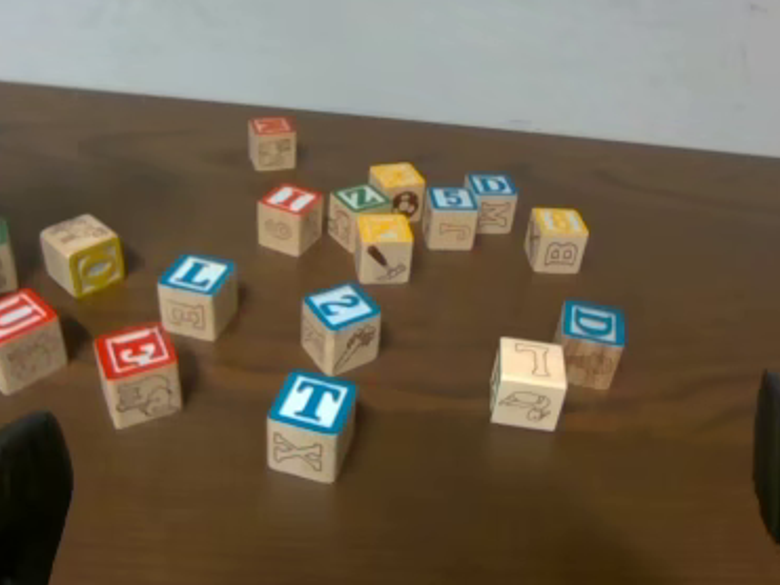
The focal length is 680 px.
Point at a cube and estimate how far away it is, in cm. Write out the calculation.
Pixel: (310, 426)
Edge pixels: (298, 474), (322, 378)
Size in pixels = sqrt((322 - 298)^2 + (474 - 378)^2) = 99 px
Real size: about 4.0 cm
Depth = focal length * real size / size in pixels = 680 * 4.0 / 99 = 27.5 cm
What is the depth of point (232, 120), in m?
0.583
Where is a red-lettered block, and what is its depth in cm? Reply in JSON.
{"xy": [15, 323], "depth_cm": 30.5}
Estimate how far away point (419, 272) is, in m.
0.424
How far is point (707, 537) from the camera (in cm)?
28.3
